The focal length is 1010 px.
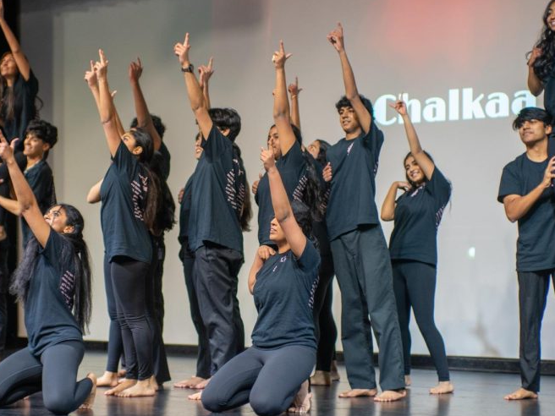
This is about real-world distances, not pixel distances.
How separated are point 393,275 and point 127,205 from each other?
1.49m

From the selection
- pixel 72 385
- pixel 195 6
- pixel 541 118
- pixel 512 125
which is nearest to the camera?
pixel 72 385

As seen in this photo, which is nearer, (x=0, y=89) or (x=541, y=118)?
(x=541, y=118)

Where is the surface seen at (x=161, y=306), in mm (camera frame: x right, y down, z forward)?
(-628, 533, 5427)

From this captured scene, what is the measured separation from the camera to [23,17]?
8319mm

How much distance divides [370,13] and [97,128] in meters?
2.43

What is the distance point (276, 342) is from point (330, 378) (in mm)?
1277

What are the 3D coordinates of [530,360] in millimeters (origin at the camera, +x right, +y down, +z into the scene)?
(1172, 710, 4792)

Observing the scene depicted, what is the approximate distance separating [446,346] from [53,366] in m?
3.12

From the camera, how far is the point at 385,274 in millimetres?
4707

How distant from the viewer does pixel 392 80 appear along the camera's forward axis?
22.0 feet

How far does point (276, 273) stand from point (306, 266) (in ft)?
0.42

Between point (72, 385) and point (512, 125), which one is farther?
point (512, 125)

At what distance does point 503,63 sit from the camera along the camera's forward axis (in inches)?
250

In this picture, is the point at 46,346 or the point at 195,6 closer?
the point at 46,346

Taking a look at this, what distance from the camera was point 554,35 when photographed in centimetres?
483

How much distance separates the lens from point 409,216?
17.4 feet

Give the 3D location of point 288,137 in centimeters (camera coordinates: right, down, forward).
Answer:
(5, -33, 477)

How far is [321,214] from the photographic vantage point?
5.06m

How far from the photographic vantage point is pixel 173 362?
272 inches

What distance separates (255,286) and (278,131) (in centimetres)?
87

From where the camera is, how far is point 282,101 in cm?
455

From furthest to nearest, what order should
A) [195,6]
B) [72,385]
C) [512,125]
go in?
[195,6] > [512,125] > [72,385]
